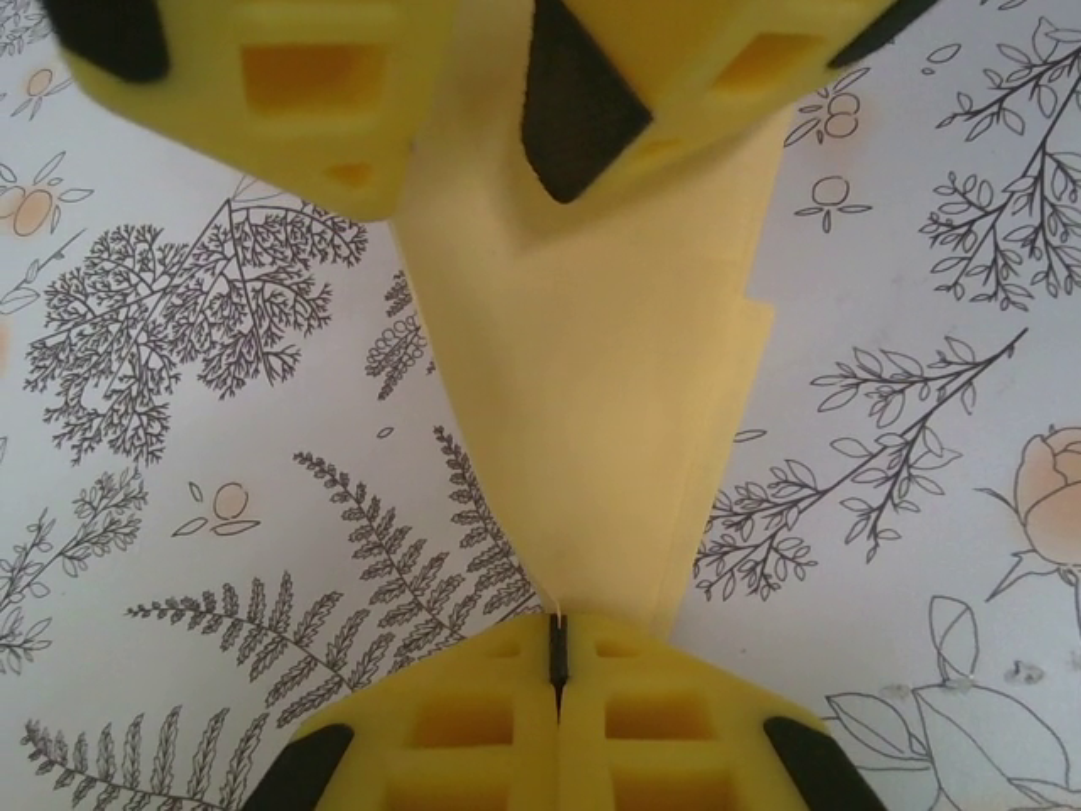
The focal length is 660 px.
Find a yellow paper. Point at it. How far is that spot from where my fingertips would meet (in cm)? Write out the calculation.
Where the fingertips would meet: pixel (559, 647), depth ≈ 9.4 cm
Yellow paper: pixel (598, 337), depth ≈ 11.0 cm
Forward = object depth − fingertip depth = 11.0 − 9.4 = 1.6 cm
Right of the fingertips ≈ 0.7 cm
Down from the fingertips ≈ -4.6 cm
Straight-line distance = √(forward² + right² + down²) = √(1.6² + 0.7² + (-4.6)²) = 4.9 cm
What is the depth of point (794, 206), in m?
0.11
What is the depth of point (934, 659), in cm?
8.7
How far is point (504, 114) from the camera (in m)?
0.12
